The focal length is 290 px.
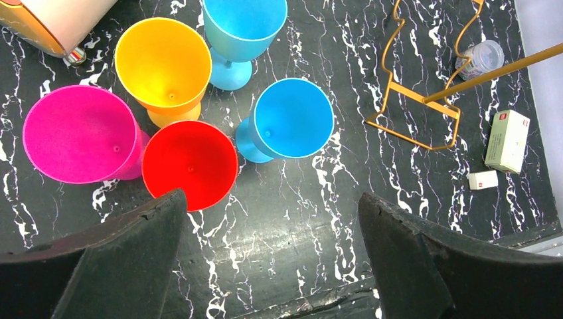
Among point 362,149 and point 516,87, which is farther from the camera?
point 516,87

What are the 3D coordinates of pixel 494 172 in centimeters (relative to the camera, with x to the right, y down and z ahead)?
(42.4, 2.0, 55.2)

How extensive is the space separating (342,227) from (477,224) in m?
0.293

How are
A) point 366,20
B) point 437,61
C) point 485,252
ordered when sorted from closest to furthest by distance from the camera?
point 485,252, point 366,20, point 437,61

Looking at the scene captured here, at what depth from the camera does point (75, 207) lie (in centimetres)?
37.4

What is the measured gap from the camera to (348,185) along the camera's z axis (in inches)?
18.99

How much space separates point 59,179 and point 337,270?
1.304 feet

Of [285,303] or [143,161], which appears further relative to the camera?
[285,303]

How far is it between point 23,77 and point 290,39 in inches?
14.91

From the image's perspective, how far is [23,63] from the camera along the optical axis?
0.369 meters

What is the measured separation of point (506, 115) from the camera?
0.554 metres

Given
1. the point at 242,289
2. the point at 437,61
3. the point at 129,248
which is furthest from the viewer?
the point at 437,61

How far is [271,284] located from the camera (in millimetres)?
436

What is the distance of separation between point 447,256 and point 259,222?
1.239 ft

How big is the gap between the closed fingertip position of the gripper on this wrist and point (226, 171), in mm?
149

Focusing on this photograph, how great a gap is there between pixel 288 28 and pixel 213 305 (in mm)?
446

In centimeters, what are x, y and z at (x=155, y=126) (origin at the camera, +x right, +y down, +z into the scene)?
(-17.2, -5.1, 40.7)

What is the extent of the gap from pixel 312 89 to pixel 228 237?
249mm

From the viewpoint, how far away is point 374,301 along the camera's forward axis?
0.483 meters

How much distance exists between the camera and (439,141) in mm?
541

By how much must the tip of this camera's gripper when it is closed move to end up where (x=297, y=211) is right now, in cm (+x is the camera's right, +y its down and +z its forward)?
(3.5, 6.0, 30.5)

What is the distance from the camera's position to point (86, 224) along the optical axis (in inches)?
14.79

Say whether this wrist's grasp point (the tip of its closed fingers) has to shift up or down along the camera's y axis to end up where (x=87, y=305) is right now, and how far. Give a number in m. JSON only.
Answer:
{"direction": "down", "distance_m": 0.018}

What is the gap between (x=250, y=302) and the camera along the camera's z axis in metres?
0.426

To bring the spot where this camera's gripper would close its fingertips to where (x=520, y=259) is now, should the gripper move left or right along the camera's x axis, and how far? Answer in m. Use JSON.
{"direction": "right", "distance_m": 0.051}

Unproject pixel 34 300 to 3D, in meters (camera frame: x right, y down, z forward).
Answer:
(-0.049, 0.028, 0.057)
